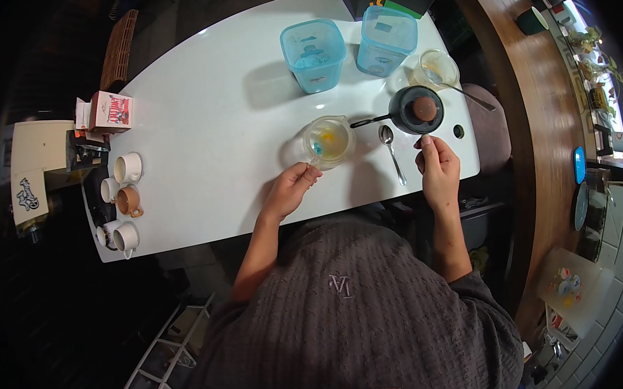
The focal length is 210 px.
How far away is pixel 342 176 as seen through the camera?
45.1 centimetres

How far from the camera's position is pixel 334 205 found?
1.510ft

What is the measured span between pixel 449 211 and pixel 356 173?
224 mm

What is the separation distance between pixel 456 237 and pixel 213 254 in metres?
1.713

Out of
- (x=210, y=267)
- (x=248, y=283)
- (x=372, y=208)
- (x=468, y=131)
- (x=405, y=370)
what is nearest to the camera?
(x=405, y=370)

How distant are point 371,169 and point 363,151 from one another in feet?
0.145

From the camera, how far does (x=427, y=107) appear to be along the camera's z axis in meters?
0.240

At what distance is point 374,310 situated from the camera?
18.6 centimetres

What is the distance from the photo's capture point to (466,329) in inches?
5.43

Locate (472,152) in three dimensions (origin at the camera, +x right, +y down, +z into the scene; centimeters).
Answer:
(40.5, -11.1, 42.0)

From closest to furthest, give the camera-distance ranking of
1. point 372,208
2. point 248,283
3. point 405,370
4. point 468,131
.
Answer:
point 405,370
point 248,283
point 468,131
point 372,208

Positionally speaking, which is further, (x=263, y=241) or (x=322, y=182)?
(x=322, y=182)

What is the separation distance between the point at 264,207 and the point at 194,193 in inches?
10.01

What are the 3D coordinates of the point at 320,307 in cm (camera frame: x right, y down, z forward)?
(0.9, 11.9, 20.1)

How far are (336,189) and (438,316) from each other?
33.2 centimetres

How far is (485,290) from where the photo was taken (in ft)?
0.773

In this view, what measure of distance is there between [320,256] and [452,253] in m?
0.221

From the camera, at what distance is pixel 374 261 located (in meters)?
0.273

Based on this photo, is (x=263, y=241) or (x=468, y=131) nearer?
(x=263, y=241)

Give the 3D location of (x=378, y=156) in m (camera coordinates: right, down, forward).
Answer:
(0.145, -0.083, 0.444)

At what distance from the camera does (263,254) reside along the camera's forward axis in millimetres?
368

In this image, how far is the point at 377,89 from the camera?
42.2 centimetres
